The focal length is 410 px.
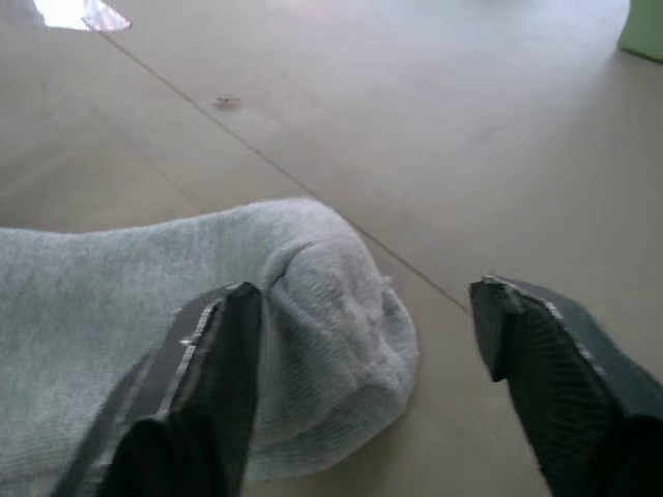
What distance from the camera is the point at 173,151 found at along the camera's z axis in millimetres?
179

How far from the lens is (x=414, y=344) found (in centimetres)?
11.5

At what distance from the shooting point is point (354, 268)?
0.333 feet

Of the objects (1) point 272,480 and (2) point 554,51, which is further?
(2) point 554,51

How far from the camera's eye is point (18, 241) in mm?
129

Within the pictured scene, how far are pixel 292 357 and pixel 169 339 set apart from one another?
3.1 centimetres

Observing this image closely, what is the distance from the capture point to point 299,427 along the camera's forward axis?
93 millimetres

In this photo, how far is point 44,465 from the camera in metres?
0.096

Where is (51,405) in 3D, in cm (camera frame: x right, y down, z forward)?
(-7.2, 4.1, 10.4)

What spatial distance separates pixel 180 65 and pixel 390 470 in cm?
22.0

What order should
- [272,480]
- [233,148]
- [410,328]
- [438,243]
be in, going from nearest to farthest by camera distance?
[272,480] → [410,328] → [438,243] → [233,148]

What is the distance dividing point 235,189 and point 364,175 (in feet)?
0.170

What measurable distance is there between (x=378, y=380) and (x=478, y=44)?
0.643 feet

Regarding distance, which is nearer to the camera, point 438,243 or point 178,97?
point 438,243

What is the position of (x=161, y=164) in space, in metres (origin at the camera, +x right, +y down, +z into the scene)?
(-0.073, -0.036, 0.175)

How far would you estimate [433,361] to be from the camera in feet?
0.372

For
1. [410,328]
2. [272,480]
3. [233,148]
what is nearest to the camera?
[272,480]

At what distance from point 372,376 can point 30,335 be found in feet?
0.316

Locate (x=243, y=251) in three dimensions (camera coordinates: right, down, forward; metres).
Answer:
(-0.024, 0.001, 0.115)

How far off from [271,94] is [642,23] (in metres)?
0.181

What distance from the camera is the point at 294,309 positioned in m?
0.092

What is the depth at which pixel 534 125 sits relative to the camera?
0.176m

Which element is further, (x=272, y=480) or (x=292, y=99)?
(x=292, y=99)
